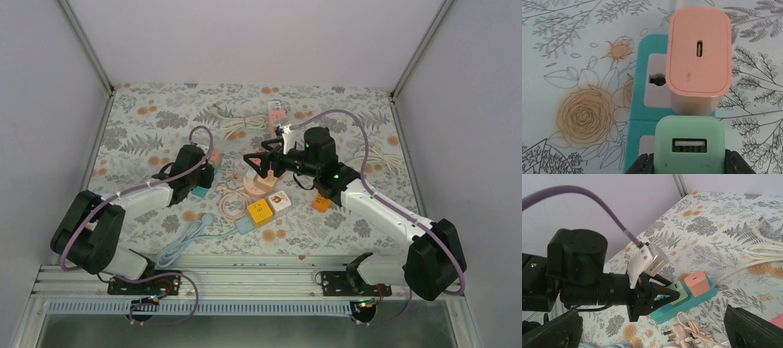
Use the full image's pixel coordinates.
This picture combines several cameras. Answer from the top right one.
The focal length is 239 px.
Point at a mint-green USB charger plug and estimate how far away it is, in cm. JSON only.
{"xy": [689, 135], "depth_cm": 8.7}
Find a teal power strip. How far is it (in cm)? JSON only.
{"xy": [652, 44], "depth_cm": 14.8}
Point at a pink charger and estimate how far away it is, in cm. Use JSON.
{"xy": [700, 58], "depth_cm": 10.0}
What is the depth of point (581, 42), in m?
0.183
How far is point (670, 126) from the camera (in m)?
0.088
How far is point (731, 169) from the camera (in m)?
0.077
